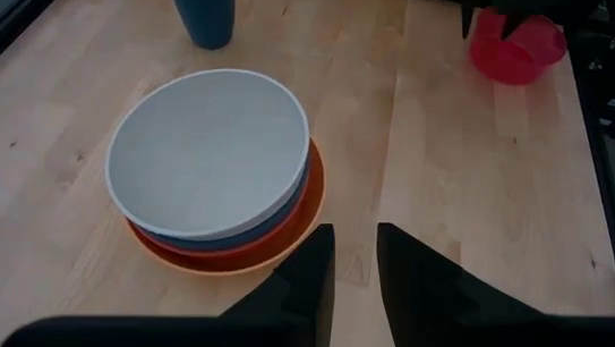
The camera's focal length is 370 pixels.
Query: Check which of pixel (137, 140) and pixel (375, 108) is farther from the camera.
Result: Pixel (375, 108).
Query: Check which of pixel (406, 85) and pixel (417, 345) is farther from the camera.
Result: Pixel (406, 85).
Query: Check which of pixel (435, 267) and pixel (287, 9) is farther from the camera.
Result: Pixel (287, 9).
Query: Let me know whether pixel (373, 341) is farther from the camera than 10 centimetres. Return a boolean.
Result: True
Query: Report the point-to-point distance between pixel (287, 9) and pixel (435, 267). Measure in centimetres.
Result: Roughly 54.5 centimetres.
